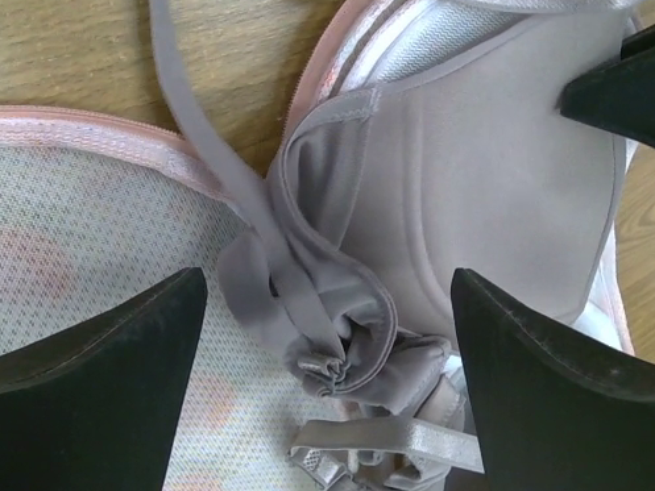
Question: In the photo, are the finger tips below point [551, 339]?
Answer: No.

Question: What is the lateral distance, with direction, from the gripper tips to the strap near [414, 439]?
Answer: Roughly 0.03 m right for the strap near [414, 439].

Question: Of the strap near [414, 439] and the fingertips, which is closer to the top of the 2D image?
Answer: The fingertips are nearer the top of the 2D image than the strap near [414, 439].

